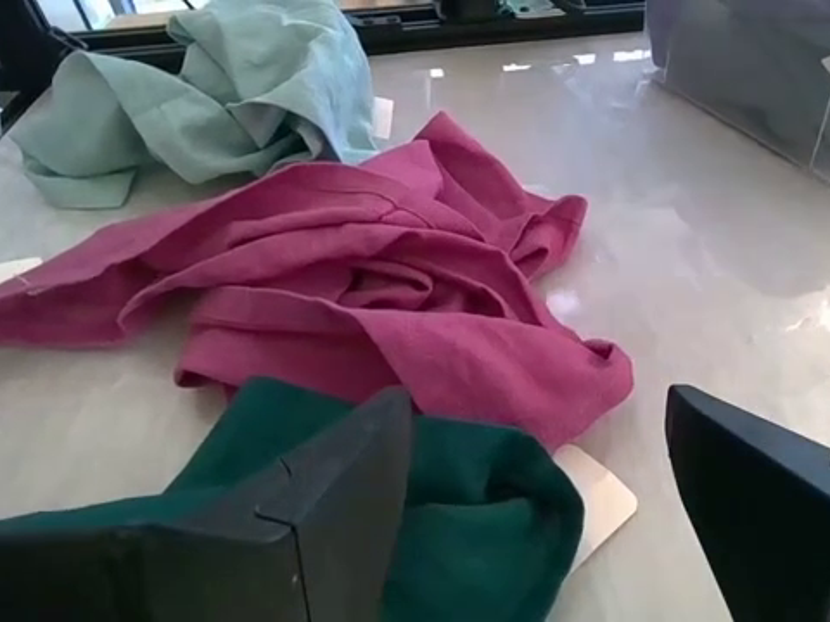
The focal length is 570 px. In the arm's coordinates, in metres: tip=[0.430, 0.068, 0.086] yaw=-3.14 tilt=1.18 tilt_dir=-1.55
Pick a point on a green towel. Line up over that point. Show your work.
Green towel: at (445, 517)
Going straight down, the gripper lands at: (538, 563)
Gap right in the picture ≈ -0.026 m
Gap up in the picture ≈ 0.010 m
Picture right, in the arm's axes = (cos(yaw), sin(yaw)) = (cos(-3.14), sin(-3.14)) = (-1.000, -0.002)
Picture up, in the arm's axes = (-sin(yaw), cos(yaw)) = (0.002, -1.000)
Move = gap right × picture right + gap up × picture up = -0.026 × (-1.000, -0.002) + 0.010 × (0.002, -1.000) = (0.026, -0.010) m
Goal = tip + move = (0.430, 0.068) + (0.026, -0.010) = (0.456, 0.058) m
Distance to move = √(0.026² + (-0.010)²) = 0.028 m
Lined up to begin with (within 0.02 m)? 0.028 ≥ 0.02, so no
